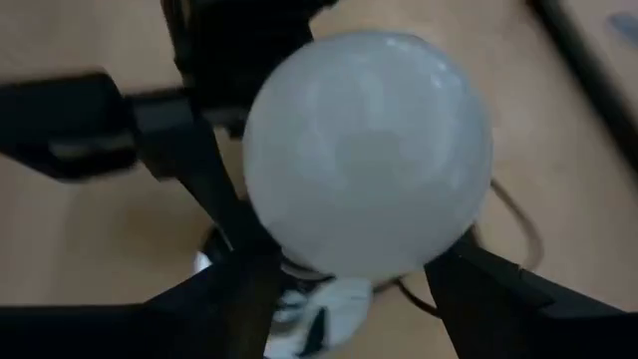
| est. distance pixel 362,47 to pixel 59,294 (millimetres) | 185 |
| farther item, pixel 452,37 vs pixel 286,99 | pixel 452,37 |
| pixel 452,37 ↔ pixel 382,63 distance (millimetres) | 349 |
